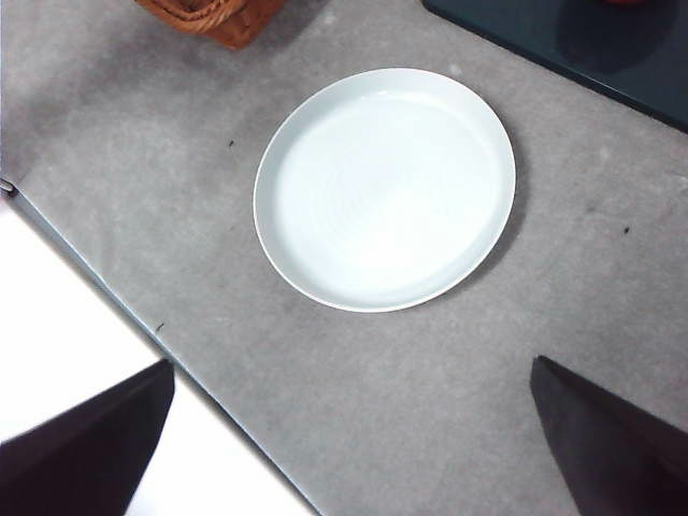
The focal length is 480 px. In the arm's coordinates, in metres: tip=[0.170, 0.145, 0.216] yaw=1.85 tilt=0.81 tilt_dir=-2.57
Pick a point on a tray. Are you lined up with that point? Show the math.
Tray: at (581, 44)
Spot straight below the gripper: (444, 425)
Error right in the picture ~ 0.114 m
Error up in the picture ~ 0.255 m
Picture right, in the arm's axes = (cos(yaw), sin(yaw)) = (cos(1.85), sin(1.85)) = (-0.276, 0.961)
Picture up, in the arm's axes = (-sin(yaw), cos(yaw)) = (-0.961, -0.276)
Move = error right * picture right + error up * picture up = 0.114 * (-0.276, 0.961) + 0.255 * (-0.961, -0.276) = (-0.277, 0.039) m
Target = tip + move = (0.170, 0.145) + (-0.277, 0.039) = (-0.107, 0.184) m
Length of the move = sqrt((-0.277)**2 + 0.039**2) = 0.280 m
Lined up (within 0.02 m)? 0.280 >= 0.02, so no
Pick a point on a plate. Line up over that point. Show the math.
Plate: at (385, 188)
Spot straight below the gripper: (444, 425)
Error right in the picture ~ -0.030 m
Error up in the picture ~ 0.163 m
Picture right, in the arm's axes = (cos(yaw), sin(yaw)) = (cos(1.85), sin(1.85)) = (-0.276, 0.961)
Picture up, in the arm's axes = (-sin(yaw), cos(yaw)) = (-0.961, -0.276)
Move = error right * picture right + error up * picture up = -0.030 * (-0.276, 0.961) + 0.163 * (-0.961, -0.276) = (-0.148, -0.074) m
Target = tip + move = (0.170, 0.145) + (-0.148, -0.074) = (0.022, 0.071) m
Length of the move = sqrt((-0.148)**2 + (-0.074)**2) = 0.165 m
Lined up before the move (within 0.02 m)? 0.165 >= 0.02, so no
